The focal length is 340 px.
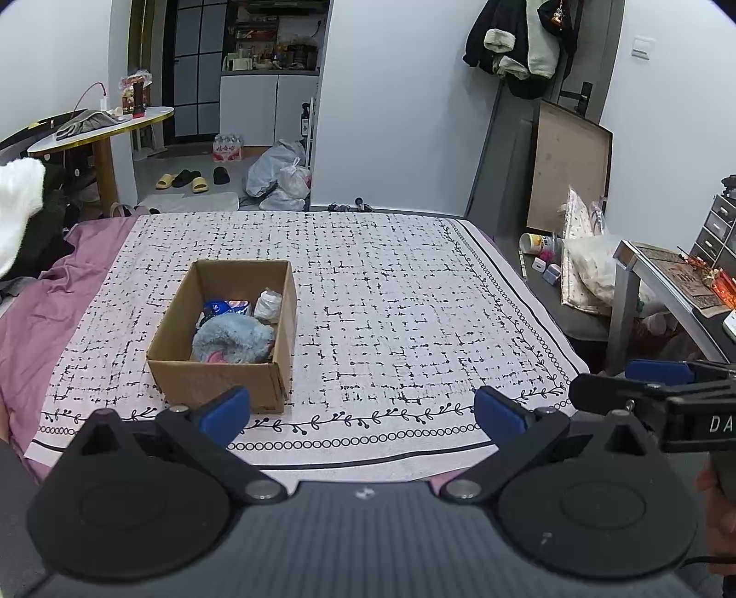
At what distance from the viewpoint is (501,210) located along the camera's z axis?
93.7 centimetres

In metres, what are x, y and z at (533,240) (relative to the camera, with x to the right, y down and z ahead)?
(0.497, -0.195, 0.903)

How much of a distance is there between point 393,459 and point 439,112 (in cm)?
170.0

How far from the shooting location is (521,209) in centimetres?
92.1

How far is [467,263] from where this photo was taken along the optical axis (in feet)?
2.491

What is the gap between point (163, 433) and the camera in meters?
0.076

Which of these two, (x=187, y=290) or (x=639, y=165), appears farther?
(x=639, y=165)

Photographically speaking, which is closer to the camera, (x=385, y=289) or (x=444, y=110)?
(x=385, y=289)

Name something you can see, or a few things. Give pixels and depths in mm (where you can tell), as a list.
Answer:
- open cardboard box (180, 368): 328 mm
- blue packet (226, 307)
- patterned bed cover (391, 299): 624 mm

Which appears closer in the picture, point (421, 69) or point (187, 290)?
point (187, 290)

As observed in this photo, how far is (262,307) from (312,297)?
120 millimetres

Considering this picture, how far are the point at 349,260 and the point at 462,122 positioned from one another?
137.2 cm

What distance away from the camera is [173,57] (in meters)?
2.223

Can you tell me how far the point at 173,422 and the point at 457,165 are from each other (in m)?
1.953

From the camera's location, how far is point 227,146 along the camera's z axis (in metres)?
2.388

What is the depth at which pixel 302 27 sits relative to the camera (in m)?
2.264

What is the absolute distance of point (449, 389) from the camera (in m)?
0.471

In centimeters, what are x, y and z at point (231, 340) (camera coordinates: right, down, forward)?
(-15.3, 3.8, 37.6)
